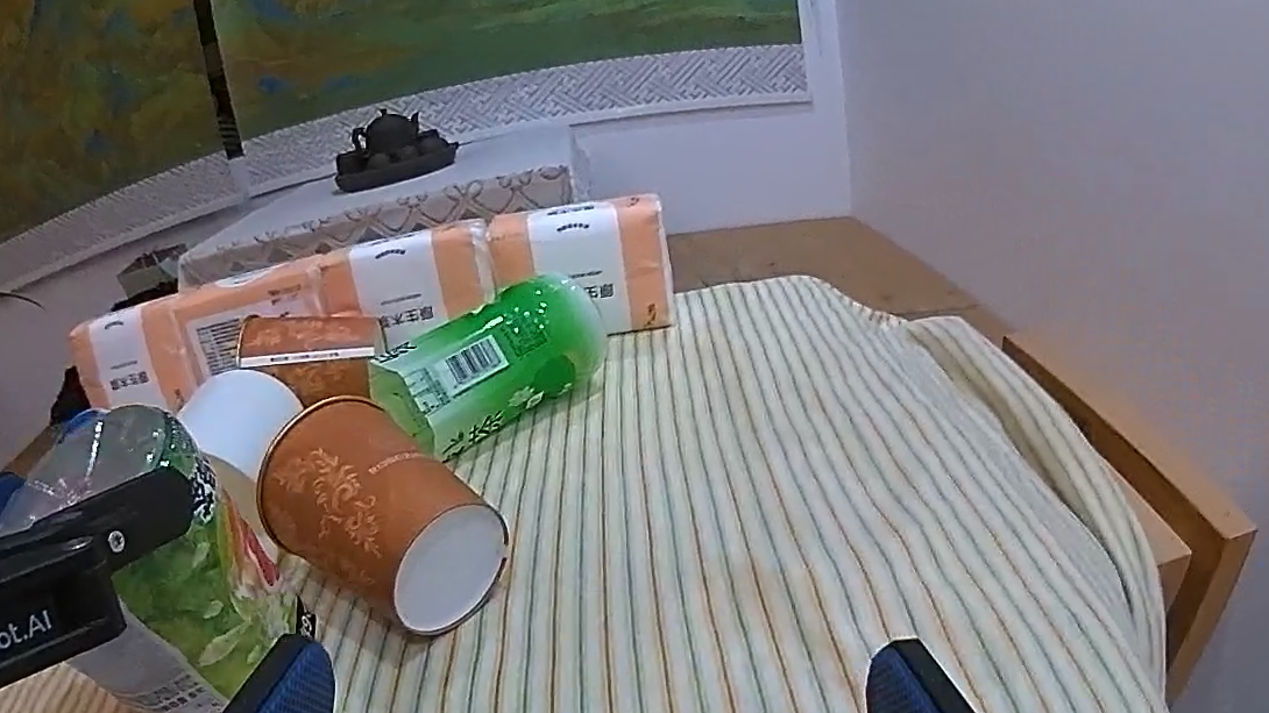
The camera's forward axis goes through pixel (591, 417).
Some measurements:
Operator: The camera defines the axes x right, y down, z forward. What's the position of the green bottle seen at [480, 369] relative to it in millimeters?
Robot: [-57, -36, 349]
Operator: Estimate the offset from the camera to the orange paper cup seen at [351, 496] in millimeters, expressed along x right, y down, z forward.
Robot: [-86, 18, 242]
